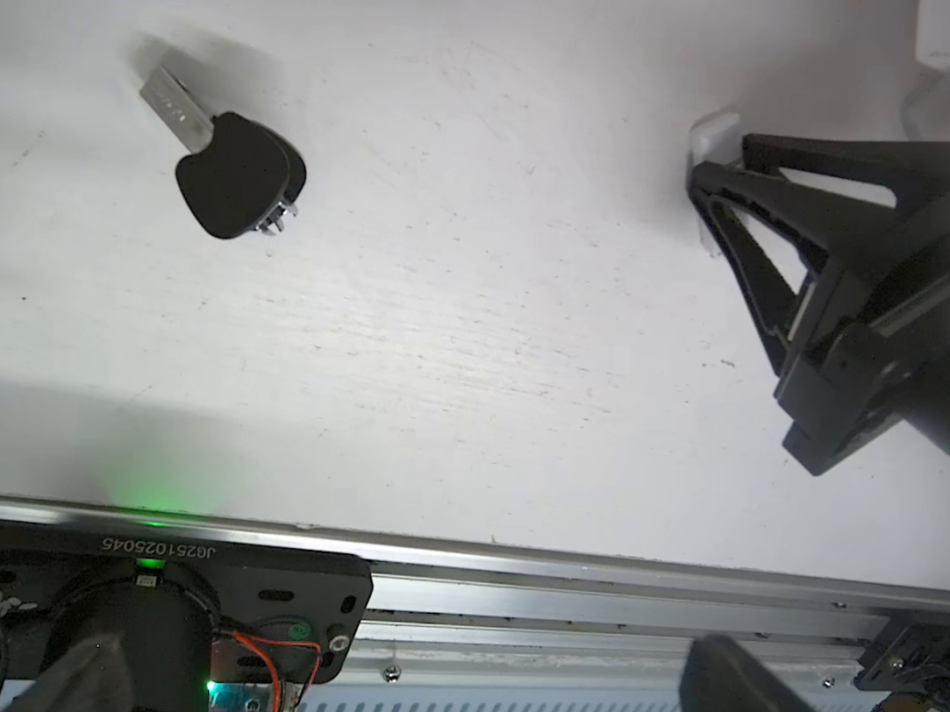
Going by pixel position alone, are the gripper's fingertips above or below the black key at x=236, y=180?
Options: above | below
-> below
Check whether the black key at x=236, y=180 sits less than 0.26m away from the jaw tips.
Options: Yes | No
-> Yes
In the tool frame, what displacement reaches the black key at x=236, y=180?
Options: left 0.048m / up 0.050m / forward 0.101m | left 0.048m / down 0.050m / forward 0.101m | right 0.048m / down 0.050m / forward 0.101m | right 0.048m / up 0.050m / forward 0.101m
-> left 0.048m / up 0.050m / forward 0.101m
